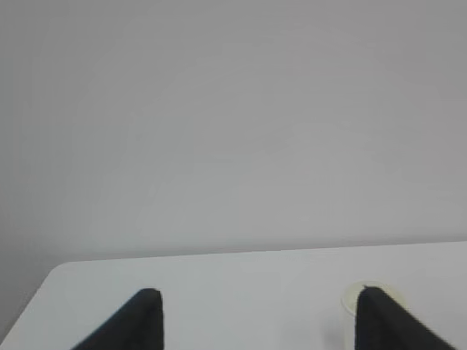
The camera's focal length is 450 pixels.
What's the left-right separation from the fingertips to the paper cup at (348,320) (inches)?
right: 4.0 inches

What is the depth gap between the gripper fingertips and the paper cup at (348,320), along the approach direction only (inches)?
12.5 inches

